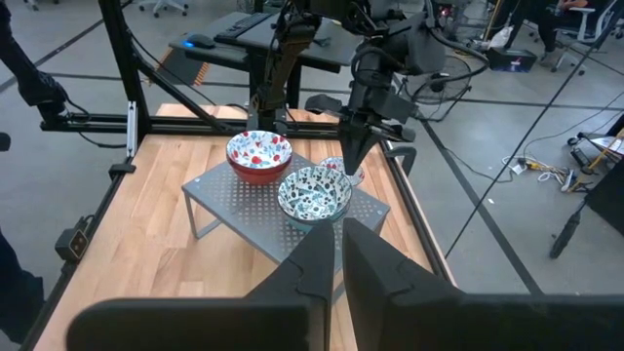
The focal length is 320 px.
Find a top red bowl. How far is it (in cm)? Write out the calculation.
Location: (258, 150)
Endpoints: (226, 150), (292, 150)
Size in pixels = 292 − 226 = 66 px
Physical size ≈ 11.8 cm
Distance = focal length × physical size / size in pixels = 320 × 11.8 / 66 = 57.2 cm
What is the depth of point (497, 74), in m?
3.931
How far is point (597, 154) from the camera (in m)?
2.571
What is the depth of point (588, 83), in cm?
392.0
